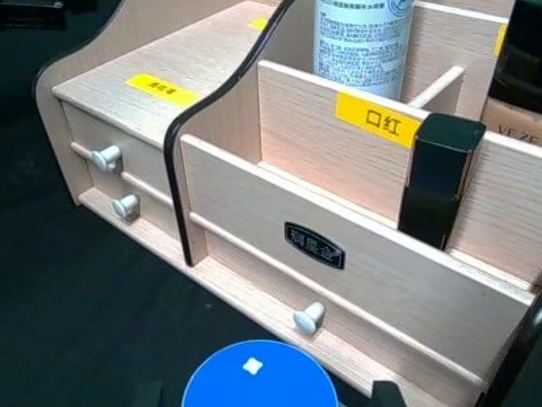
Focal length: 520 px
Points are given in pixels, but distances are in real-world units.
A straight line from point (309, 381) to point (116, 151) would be 17.1 cm long.
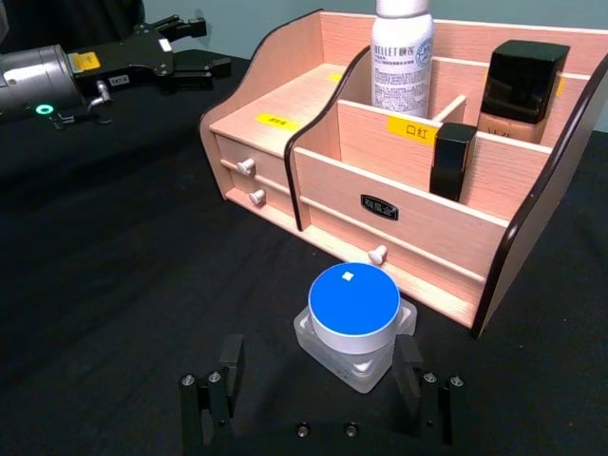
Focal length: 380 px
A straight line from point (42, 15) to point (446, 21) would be 92.1 cm long.
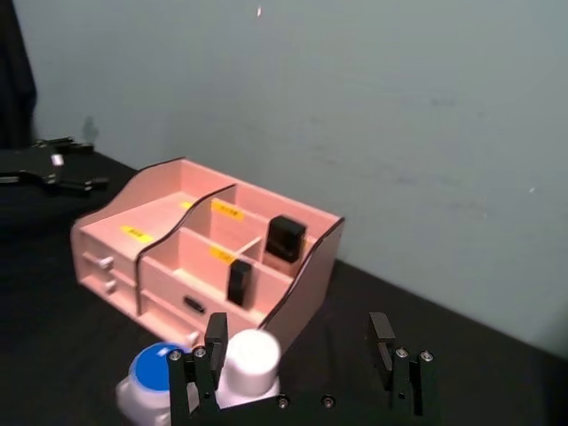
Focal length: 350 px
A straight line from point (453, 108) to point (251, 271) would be 33.9 cm long.
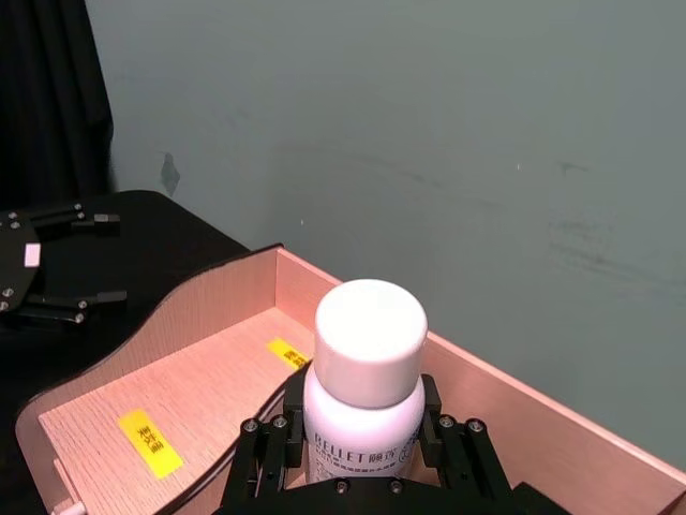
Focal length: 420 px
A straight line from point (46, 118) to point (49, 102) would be 3.0 cm long.
